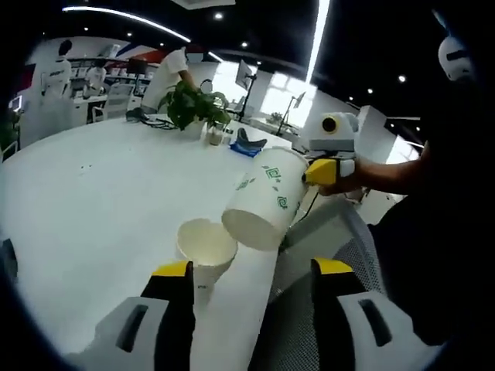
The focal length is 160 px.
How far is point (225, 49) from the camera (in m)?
4.010
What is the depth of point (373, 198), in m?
2.385
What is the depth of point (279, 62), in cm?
392.4
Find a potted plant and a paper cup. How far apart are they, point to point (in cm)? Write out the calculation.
Potted plant: pixel (191, 107), depth ≈ 67.8 cm
Paper cup: pixel (260, 212), depth ≈ 11.6 cm
Gap in the image plane ≈ 48.2 cm
Depth gap = 67.8 − 11.6 = 56.2 cm
Distance = √(gap in the image plane² + depth gap²) = √(48.2² + 56.2²) = 74.0 cm
